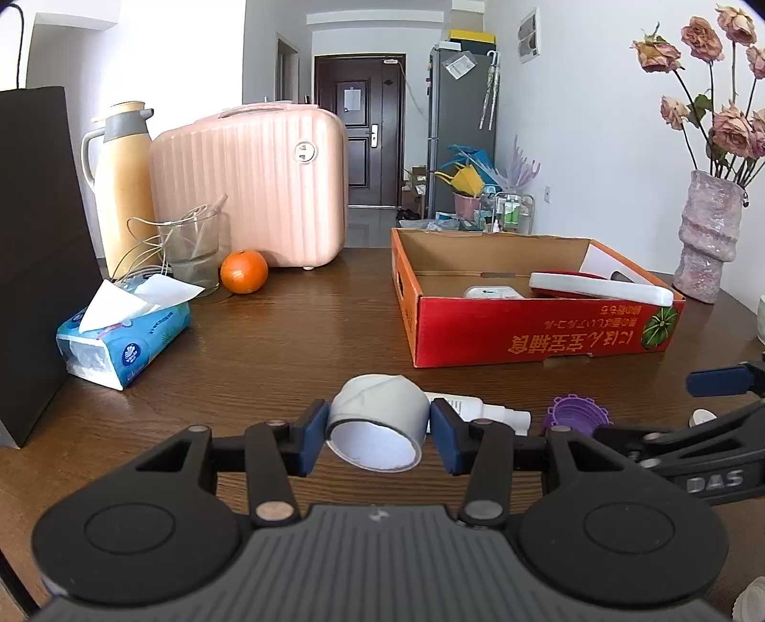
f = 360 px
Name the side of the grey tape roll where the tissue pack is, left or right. Left
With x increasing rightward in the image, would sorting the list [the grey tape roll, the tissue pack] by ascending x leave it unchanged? No
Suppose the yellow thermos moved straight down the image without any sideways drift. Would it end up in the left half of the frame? Yes
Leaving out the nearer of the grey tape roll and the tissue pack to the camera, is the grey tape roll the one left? No
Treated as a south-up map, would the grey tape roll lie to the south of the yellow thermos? No
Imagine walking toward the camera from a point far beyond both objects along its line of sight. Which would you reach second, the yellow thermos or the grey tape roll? The grey tape roll
